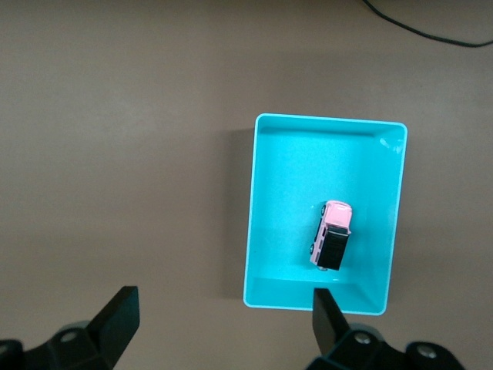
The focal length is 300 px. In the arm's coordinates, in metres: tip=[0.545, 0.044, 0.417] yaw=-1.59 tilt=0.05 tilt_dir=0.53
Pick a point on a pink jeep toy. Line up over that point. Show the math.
Pink jeep toy: at (327, 250)
Spot straight below the gripper: (246, 201)
Offset right in the picture ≈ 0.146 m
Offset up in the picture ≈ -0.082 m
Picture right, in the arm's axes = (cos(yaw), sin(yaw)) = (cos(-1.59), sin(-1.59)) = (-0.019, -1.000)
Picture up, in the arm's axes = (-sin(yaw), cos(yaw)) = (1.000, -0.019)
Move = offset right × picture right + offset up × picture up = 0.146 × (-0.019, -1.000) + (-0.082) × (1.000, -0.019) = (-0.085, -0.144) m
New position = tip + move = (0.545, 0.044) + (-0.085, -0.144) = (0.460, -0.100) m
Length of the move = √((-0.085)² + (-0.144)²) = 0.167 m
Lined up already (within 0.02 m)? 0.167 ≥ 0.02, so no
